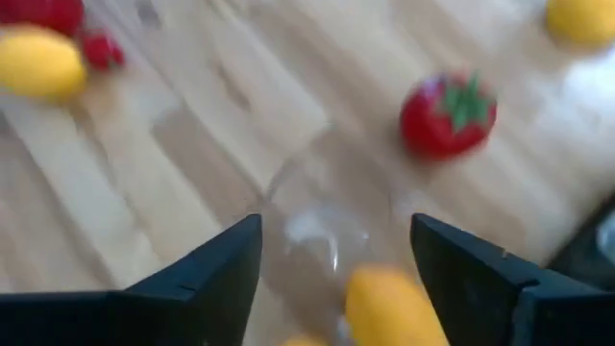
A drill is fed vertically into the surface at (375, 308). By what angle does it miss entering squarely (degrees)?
26
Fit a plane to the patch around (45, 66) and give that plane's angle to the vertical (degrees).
53
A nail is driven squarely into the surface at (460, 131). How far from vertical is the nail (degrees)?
34
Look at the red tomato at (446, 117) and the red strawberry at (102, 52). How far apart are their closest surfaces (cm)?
25.0
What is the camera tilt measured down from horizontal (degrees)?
76
